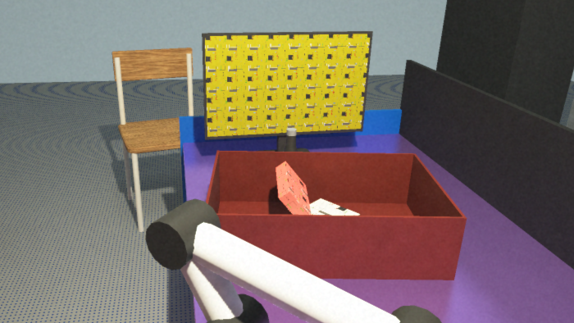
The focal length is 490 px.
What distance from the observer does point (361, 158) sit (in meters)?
1.496

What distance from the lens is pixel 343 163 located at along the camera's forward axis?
149.9 centimetres

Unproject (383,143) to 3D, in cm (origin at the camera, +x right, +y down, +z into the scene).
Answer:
(40.3, -7.7, 208.2)

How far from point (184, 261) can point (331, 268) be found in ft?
1.678

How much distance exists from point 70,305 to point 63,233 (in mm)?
604

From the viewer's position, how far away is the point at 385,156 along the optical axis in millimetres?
1497

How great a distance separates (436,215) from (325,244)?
1.134 feet

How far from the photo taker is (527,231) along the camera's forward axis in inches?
56.12

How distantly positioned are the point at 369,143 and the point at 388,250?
0.965m

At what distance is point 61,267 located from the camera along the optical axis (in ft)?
7.109

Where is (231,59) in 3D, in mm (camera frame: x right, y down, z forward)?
(-190, -349, 1672)

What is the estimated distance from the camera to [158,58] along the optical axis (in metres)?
2.589

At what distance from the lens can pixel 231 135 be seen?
1.778m

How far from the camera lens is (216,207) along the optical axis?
141.0 cm

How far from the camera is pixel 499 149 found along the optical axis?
152.8cm

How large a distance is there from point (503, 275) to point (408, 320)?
66.2cm

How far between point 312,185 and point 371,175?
0.183m

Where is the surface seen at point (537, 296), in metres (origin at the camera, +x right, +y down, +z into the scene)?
(0.576, 0.311, 1.160)
